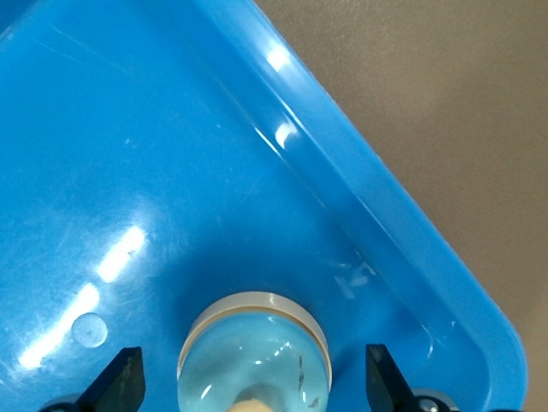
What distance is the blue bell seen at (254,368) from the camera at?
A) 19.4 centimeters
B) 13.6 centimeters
B
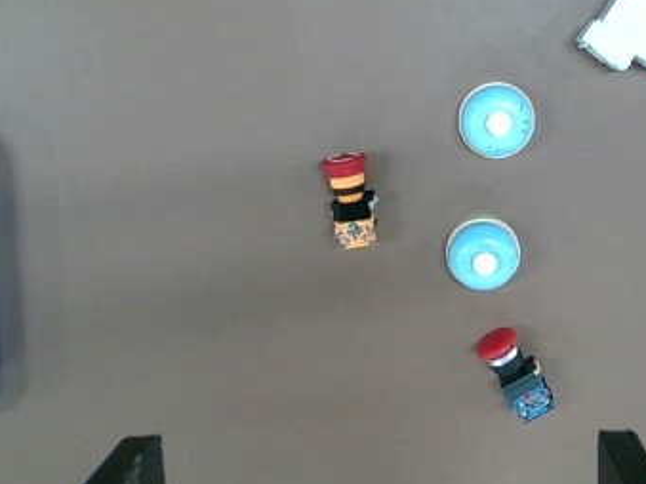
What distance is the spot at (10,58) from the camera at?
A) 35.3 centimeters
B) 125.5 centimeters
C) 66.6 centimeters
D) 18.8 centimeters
C
